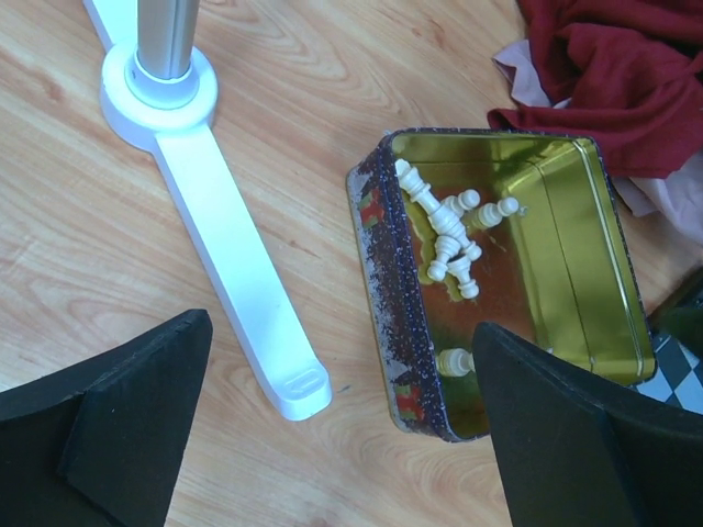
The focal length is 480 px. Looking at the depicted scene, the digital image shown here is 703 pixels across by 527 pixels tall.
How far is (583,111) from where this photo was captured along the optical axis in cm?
34.5

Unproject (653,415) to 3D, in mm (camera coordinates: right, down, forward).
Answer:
(48, 24, 75)

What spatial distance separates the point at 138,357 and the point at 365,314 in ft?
0.65

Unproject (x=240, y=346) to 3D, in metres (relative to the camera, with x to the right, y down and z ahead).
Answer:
(-0.060, 0.045, 0.253)

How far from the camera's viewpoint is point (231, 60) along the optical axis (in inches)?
11.43

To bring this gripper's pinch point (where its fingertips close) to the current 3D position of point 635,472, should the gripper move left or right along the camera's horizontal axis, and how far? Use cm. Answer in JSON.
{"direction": "right", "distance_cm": 4.4}

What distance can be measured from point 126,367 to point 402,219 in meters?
0.18

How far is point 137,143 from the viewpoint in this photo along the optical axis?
249 millimetres

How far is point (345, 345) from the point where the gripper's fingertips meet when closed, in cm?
13.3

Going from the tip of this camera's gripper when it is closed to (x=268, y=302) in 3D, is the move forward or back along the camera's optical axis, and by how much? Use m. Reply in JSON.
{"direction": "forward", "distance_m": 0.097}

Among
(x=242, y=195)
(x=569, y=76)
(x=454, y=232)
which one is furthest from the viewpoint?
(x=569, y=76)

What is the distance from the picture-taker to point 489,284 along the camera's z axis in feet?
1.07

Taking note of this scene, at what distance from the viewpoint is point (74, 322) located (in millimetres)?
225

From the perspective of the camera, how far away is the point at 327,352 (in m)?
0.27

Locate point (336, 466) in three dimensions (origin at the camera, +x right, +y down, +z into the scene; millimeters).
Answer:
(-8, 112, 261)

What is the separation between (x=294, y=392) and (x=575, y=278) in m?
0.23

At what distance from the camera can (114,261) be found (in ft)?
0.78

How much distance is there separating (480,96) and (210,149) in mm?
225

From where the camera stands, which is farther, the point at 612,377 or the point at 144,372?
the point at 612,377

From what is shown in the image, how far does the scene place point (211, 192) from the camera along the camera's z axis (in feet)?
0.81

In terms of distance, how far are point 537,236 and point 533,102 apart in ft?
0.37

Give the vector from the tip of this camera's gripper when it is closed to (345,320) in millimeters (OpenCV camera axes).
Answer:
(0, 14, 134)

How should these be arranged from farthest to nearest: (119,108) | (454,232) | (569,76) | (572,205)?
(569,76)
(572,205)
(454,232)
(119,108)

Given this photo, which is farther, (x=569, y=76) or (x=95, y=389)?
(x=569, y=76)

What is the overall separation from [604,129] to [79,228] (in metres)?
0.35

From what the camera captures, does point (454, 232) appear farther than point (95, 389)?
Yes

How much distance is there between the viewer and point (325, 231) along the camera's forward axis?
0.954ft
